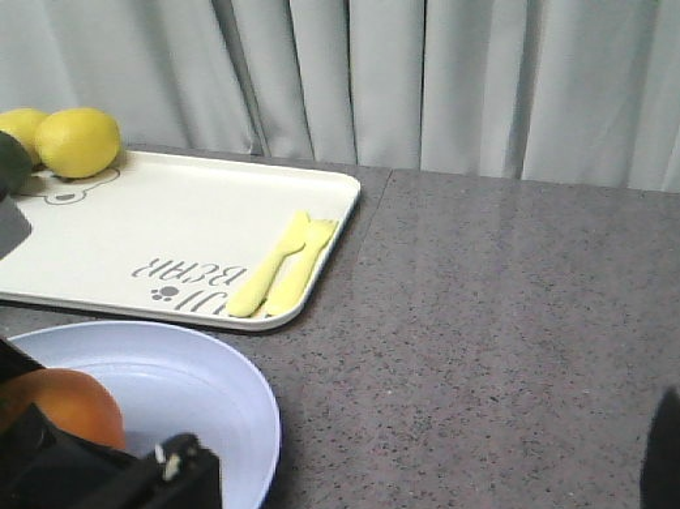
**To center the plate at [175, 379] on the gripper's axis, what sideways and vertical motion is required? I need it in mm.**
Shift 152mm left and 115mm down.

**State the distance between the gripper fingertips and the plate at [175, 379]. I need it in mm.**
That's about 319mm.

